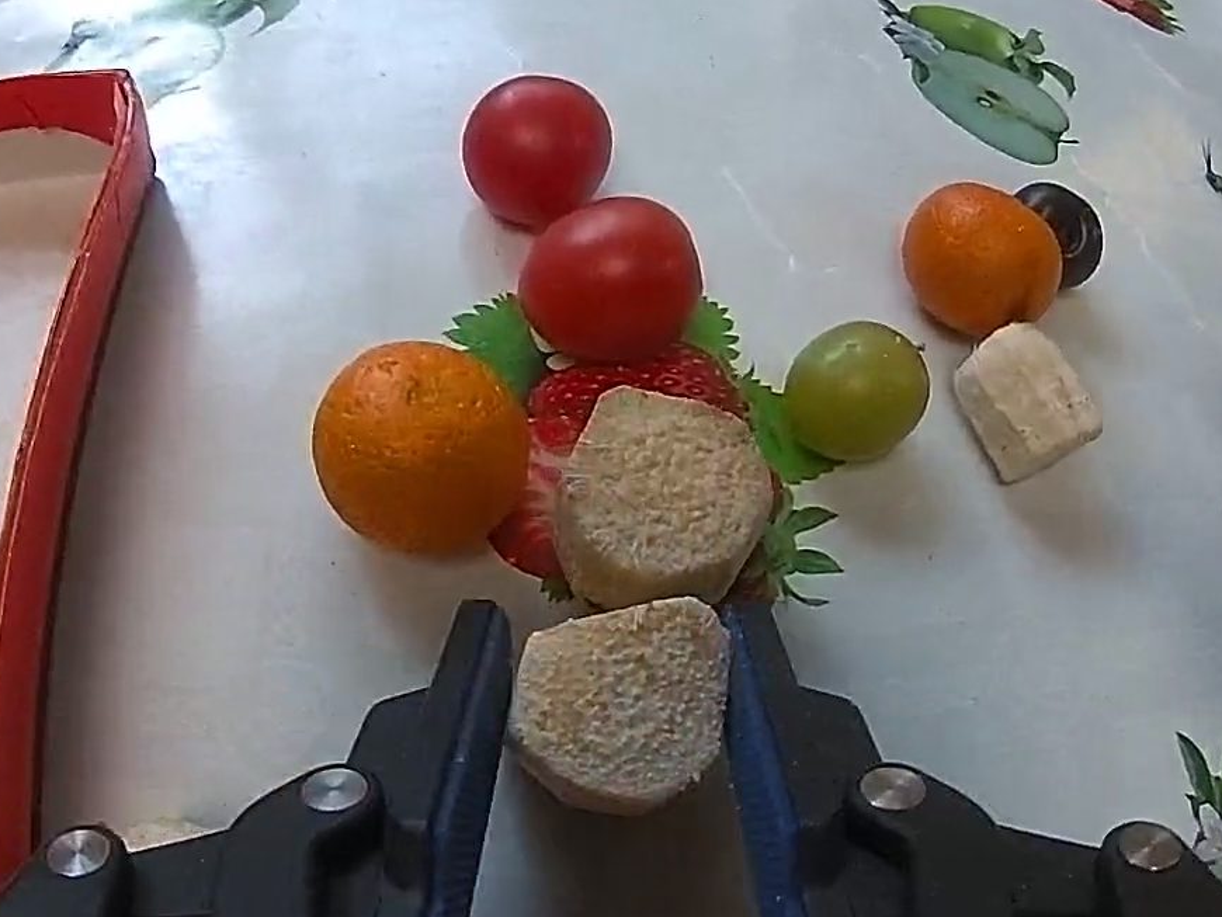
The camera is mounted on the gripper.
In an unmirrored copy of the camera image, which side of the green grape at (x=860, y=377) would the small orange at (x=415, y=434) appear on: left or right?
Left.
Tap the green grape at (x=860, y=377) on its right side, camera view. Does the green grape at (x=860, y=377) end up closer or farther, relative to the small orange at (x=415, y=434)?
Closer.
